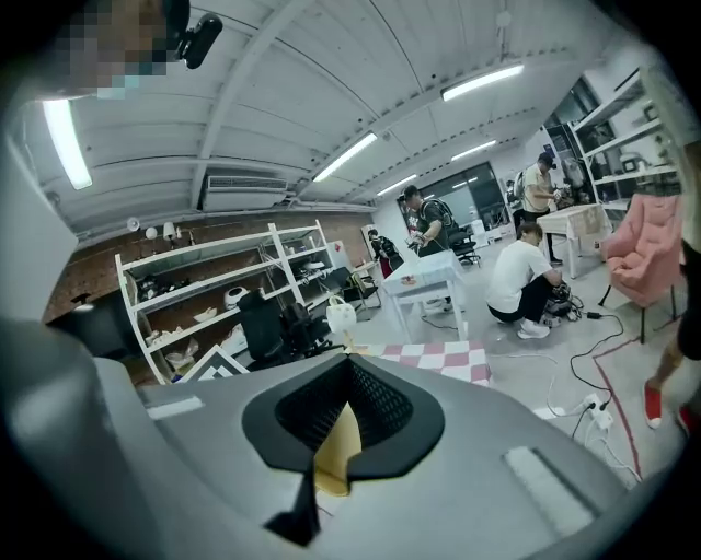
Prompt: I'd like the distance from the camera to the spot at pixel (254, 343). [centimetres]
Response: 147.4cm or so.

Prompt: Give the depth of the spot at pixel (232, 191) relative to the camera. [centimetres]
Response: Maybe 190.9cm.

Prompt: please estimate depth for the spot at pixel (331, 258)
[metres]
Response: The camera is 3.101m from the spot at pixel (331, 258).

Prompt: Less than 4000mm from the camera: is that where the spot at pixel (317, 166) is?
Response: yes

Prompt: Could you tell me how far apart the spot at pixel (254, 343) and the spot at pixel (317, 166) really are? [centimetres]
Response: They're about 298.4cm apart.

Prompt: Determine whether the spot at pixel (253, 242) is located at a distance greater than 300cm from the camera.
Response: no

